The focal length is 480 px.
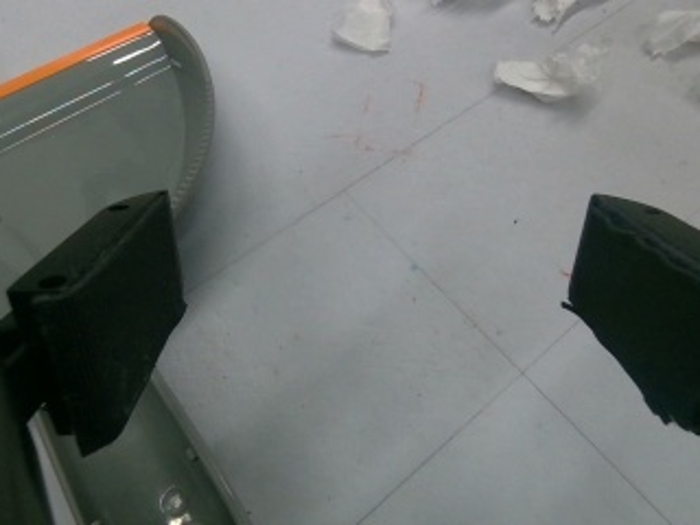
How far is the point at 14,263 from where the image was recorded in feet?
0.556

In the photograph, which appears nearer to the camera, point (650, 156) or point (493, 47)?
point (650, 156)

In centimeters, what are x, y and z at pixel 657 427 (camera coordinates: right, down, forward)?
(9.1, 4.9, 14.0)

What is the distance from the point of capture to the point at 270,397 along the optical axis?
0.146m

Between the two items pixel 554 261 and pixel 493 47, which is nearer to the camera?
pixel 554 261

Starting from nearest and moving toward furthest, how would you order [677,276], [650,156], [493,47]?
[677,276] → [650,156] → [493,47]

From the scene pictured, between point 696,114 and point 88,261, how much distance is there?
23.4 cm

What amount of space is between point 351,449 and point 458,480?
0.031 metres

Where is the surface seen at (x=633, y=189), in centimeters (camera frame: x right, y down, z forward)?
(10.9, -2.8, 18.1)

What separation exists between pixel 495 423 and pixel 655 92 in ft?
0.537

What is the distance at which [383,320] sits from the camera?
6.21 inches

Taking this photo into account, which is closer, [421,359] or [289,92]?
[421,359]

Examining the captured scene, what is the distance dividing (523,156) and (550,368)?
8.7cm

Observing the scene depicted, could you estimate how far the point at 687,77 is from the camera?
0.686 ft

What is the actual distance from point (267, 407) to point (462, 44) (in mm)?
184

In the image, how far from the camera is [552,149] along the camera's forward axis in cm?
19.2

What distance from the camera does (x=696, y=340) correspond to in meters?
0.067

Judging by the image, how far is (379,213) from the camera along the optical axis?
0.585 feet

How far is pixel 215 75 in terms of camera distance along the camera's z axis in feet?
0.709

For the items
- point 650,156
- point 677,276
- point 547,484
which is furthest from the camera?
point 650,156

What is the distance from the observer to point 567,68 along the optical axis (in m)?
0.194

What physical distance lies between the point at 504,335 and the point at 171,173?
0.139 meters

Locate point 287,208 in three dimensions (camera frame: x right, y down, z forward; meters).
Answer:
(-0.024, -0.020, 0.180)
